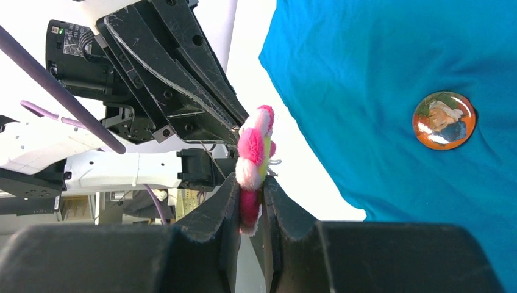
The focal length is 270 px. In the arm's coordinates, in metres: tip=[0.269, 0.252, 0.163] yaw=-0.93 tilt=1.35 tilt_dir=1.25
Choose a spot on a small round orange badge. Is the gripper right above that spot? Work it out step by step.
Small round orange badge: at (444, 117)
Spot straight below the gripper: (429, 173)
Gap right in the picture ≈ 0.015 m
Gap up in the picture ≈ 0.042 m
Picture right, in the arm's axes = (cos(yaw), sin(yaw)) = (cos(-0.93), sin(-0.93)) = (0.598, -0.802)
Picture up, in the arm's axes = (-sin(yaw), cos(yaw)) = (0.802, 0.598)
Move = gap right × picture right + gap up × picture up = 0.015 × (0.598, -0.802) + 0.042 × (0.802, 0.598) = (0.043, 0.013) m
Goal = tip + move = (0.269, 0.252) + (0.043, 0.013) = (0.312, 0.265) m
Distance to move = √(0.043² + 0.013²) = 0.045 m
Lined up (within 0.02 m)? 0.045 ≥ 0.02, so no
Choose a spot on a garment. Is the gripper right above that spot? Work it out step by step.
Garment: at (360, 55)
Spot straight below the gripper: (429, 173)
Gap right in the picture ≈ -0.069 m
Gap up in the picture ≈ 0.120 m
Picture right, in the arm's axes = (cos(yaw), sin(yaw)) = (cos(-0.93), sin(-0.93)) = (0.598, -0.802)
Picture up, in the arm's axes = (-sin(yaw), cos(yaw)) = (0.802, 0.598)
Move = gap right × picture right + gap up × picture up = -0.069 × (0.598, -0.802) + 0.120 × (0.802, 0.598) = (0.055, 0.127) m
Goal = tip + move = (0.269, 0.252) + (0.055, 0.127) = (0.324, 0.379) m
Distance to move = √(0.055² + 0.127²) = 0.138 m
Lined up (within 0.02 m)? 0.138 ≥ 0.02, so no
